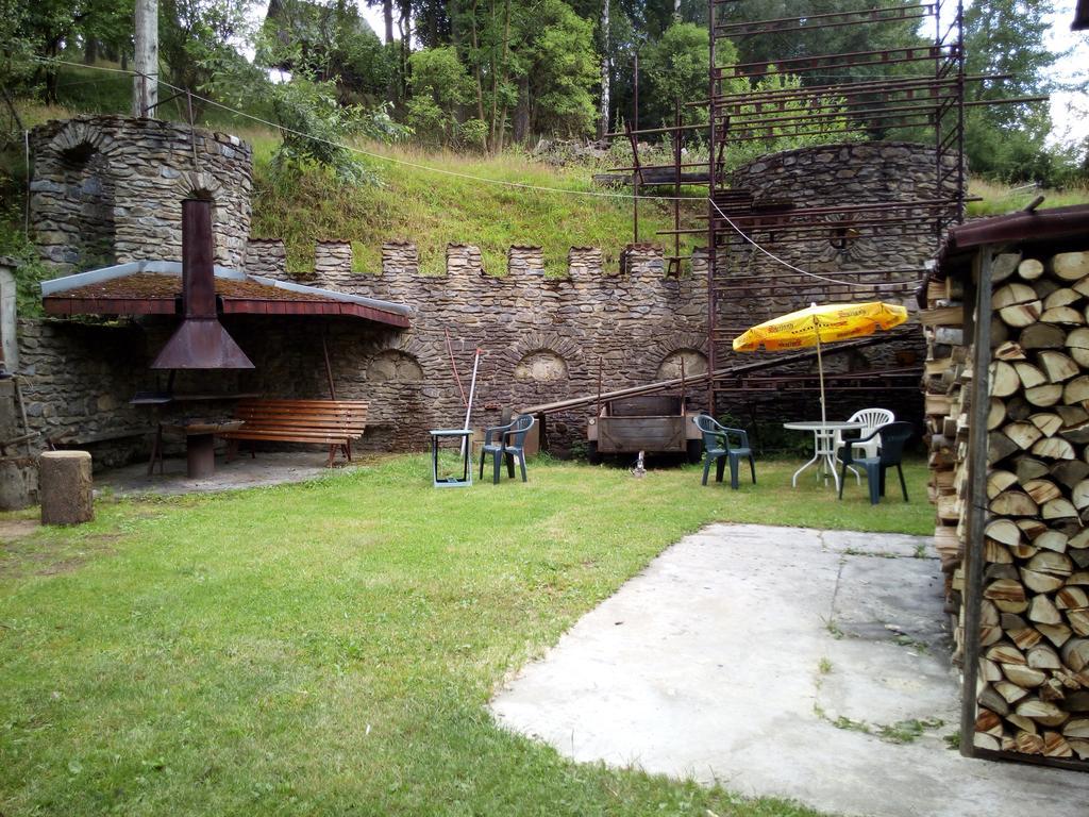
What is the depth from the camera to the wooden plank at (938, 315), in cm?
422.5
